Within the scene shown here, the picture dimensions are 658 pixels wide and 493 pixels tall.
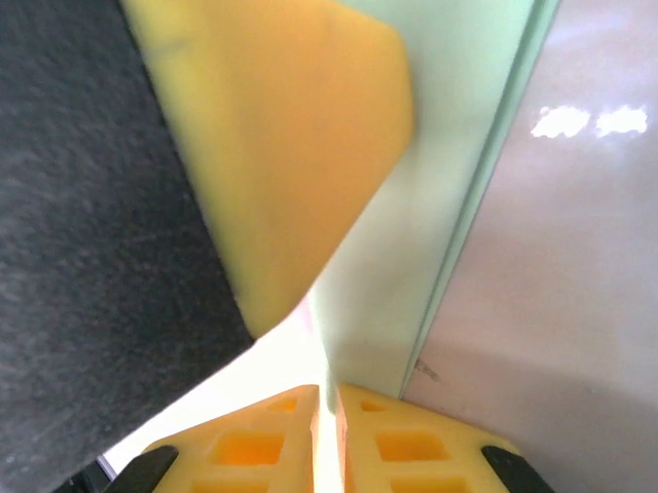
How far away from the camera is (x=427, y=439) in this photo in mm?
70

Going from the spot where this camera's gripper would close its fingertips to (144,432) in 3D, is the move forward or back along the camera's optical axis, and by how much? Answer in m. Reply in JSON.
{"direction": "forward", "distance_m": 0.122}

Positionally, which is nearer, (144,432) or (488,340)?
(488,340)

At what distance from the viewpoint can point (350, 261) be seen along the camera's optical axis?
0.083m

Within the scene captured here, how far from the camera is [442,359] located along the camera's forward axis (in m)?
0.073

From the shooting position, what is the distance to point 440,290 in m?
0.070

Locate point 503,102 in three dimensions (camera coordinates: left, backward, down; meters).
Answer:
(-0.024, -0.055, -0.021)

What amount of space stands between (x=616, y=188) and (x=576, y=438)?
3.7 cm

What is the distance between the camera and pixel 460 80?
0.059 meters

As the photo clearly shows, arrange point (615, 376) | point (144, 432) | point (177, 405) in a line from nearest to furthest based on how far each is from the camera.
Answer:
point (615, 376) → point (177, 405) → point (144, 432)

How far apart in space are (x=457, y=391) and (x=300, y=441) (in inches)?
1.15

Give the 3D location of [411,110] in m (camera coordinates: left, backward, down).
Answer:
(-0.013, -0.065, -0.023)

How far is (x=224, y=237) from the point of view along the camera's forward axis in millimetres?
39

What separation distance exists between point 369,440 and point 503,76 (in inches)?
2.29

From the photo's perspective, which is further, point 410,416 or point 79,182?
point 410,416

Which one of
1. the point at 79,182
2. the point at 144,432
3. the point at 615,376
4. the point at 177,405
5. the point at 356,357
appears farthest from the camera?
the point at 144,432

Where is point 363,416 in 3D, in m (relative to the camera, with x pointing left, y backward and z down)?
(-0.006, -0.073, 0.030)

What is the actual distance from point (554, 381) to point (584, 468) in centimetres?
1.4

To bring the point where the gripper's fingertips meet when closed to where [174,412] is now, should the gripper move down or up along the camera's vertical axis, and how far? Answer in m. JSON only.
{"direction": "down", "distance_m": 0.035}

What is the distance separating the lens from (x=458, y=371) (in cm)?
7.1

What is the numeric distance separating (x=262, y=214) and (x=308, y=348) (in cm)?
6.5

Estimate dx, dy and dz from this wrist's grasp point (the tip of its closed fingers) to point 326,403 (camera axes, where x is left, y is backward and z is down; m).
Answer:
(0.001, -0.006, 0.002)

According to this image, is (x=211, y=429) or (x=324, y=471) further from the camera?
(x=324, y=471)

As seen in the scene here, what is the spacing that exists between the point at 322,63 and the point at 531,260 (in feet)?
0.131

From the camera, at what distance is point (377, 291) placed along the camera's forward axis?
79 millimetres

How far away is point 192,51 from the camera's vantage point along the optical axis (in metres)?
0.031

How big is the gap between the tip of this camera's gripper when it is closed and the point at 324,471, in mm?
26
